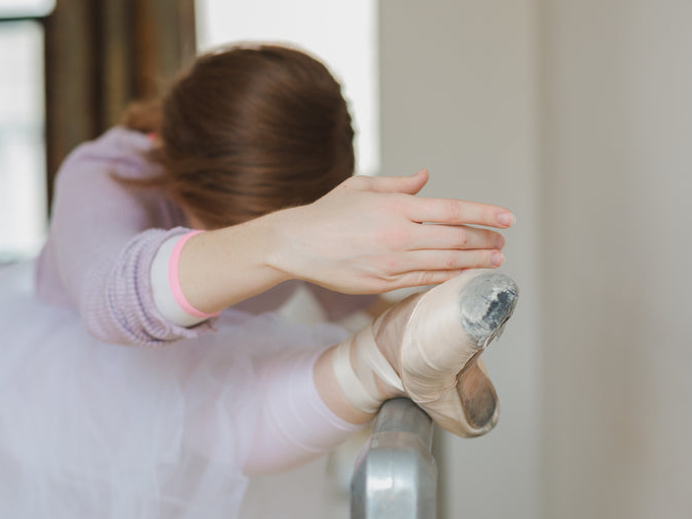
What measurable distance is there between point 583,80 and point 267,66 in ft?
2.06

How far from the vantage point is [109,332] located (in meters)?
0.74

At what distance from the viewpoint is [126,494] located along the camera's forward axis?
2.71 ft

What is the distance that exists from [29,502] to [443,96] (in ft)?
4.80

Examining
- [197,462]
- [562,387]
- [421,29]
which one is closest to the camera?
[197,462]

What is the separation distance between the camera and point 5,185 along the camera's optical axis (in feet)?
18.0

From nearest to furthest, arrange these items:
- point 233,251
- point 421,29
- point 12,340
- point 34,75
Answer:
point 233,251, point 12,340, point 421,29, point 34,75

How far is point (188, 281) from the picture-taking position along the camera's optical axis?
0.68 meters

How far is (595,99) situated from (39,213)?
4.81 meters

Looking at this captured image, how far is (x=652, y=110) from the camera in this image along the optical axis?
0.85m

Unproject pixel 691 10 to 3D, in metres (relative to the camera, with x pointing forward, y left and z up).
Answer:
(0.70, -0.29, 0.21)

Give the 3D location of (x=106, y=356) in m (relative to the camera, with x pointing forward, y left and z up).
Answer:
(0.93, 0.26, -0.11)

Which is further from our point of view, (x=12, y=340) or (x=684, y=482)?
(x=12, y=340)

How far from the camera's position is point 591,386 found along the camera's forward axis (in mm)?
1249

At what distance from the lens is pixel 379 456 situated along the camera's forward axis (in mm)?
422

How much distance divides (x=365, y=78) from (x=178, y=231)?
465 centimetres

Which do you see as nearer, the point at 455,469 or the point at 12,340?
the point at 12,340

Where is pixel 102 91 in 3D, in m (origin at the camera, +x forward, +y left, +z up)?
(5.28, 1.49, 1.03)

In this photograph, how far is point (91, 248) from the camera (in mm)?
831

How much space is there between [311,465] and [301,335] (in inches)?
7.5

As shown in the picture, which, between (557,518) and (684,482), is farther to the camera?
(557,518)

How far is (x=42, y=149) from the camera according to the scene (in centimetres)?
538

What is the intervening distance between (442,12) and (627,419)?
134 cm
